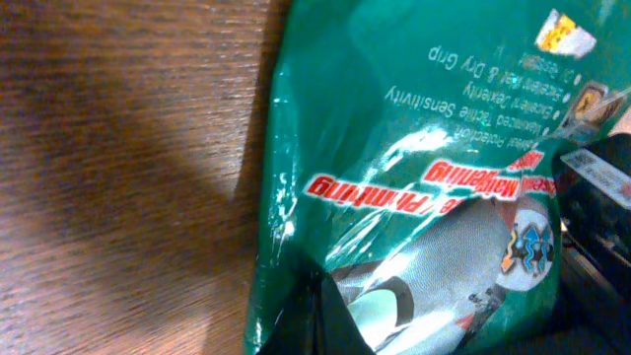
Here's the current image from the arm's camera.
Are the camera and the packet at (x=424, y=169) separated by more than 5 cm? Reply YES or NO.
YES.
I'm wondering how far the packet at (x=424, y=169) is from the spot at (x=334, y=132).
4 cm.
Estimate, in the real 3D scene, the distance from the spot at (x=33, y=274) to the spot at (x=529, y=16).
13 cm.
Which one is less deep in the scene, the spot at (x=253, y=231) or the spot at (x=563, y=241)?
The spot at (x=253, y=231).
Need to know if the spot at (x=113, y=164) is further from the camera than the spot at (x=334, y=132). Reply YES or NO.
NO.
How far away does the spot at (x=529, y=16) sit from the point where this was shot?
9 cm.
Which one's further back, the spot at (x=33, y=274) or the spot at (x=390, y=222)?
The spot at (x=390, y=222).
